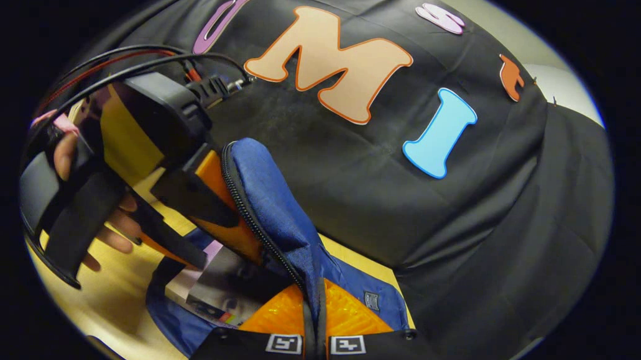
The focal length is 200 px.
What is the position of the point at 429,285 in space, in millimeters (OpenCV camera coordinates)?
(426, 452, 580)

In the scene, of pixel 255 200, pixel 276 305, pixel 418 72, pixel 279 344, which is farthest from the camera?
pixel 418 72

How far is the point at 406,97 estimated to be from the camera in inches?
17.27

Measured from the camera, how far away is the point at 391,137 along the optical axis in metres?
0.466

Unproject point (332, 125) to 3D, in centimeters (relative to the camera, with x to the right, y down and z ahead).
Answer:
(3.0, -15.0, 46.0)

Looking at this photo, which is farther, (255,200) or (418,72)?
(418,72)

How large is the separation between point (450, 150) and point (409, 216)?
249 mm

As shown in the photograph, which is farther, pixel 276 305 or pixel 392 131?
pixel 392 131

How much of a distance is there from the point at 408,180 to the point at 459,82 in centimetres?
40.2

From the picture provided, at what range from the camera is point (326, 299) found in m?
0.093

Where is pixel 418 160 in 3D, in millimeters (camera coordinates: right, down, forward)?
(259, -63, 479)

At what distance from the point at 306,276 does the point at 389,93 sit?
1.607ft

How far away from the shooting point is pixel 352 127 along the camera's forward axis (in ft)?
1.513

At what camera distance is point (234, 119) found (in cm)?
45.7

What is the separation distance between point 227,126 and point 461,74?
27.96 inches

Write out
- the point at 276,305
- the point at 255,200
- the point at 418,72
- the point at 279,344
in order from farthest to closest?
the point at 418,72 > the point at 255,200 > the point at 276,305 > the point at 279,344

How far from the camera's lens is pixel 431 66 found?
41.1 centimetres

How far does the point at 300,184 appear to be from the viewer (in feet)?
1.638

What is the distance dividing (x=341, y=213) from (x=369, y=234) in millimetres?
115

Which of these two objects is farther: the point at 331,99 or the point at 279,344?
the point at 331,99

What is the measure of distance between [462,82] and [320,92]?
17.68 inches

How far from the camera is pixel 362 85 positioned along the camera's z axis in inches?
16.73

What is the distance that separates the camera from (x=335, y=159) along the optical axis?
0.482 m
